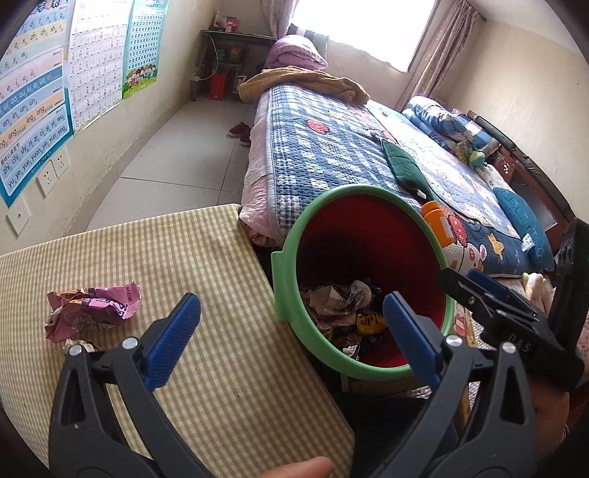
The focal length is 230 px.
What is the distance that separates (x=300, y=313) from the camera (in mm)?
203

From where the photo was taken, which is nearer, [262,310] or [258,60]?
[262,310]

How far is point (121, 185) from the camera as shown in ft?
2.957

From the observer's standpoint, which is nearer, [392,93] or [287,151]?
[287,151]

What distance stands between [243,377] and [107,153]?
1.146 meters

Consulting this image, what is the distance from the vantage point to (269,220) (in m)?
0.355

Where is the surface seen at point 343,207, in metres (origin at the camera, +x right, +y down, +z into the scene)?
(0.072, -0.032, 0.313)

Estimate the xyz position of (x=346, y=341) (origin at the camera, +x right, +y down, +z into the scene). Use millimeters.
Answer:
(87, 177, 327)

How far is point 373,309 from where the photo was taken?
364 millimetres

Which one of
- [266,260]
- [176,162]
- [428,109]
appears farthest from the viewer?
[428,109]

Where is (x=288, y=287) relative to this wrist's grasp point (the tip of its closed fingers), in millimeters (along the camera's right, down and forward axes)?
(-4, 21, 86)

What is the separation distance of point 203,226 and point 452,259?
2.044ft

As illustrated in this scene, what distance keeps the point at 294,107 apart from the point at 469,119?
229.6 centimetres

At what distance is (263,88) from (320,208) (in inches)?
45.29

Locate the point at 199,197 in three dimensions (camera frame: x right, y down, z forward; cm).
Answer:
(-44.4, -16.1, 101.2)

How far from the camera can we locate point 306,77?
1083 millimetres

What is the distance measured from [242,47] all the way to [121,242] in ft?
7.795

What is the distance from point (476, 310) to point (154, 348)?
182 millimetres

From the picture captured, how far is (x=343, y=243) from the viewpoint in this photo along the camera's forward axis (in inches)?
15.19

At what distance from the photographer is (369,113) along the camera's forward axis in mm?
1168

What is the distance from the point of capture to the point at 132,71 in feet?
2.326

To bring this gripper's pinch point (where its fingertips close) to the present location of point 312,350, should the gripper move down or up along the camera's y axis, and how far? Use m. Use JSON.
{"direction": "down", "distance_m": 0.081}

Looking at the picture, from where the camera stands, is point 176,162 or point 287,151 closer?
point 287,151

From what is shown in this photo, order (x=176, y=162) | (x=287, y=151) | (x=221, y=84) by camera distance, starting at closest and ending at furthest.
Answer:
(x=287, y=151) → (x=176, y=162) → (x=221, y=84)

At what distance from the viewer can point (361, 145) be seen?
71.0cm

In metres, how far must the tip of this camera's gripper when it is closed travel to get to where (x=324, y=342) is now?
0.093

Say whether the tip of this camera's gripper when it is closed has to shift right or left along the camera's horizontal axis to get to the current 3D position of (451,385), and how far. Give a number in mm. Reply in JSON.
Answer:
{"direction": "right", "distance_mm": 48}
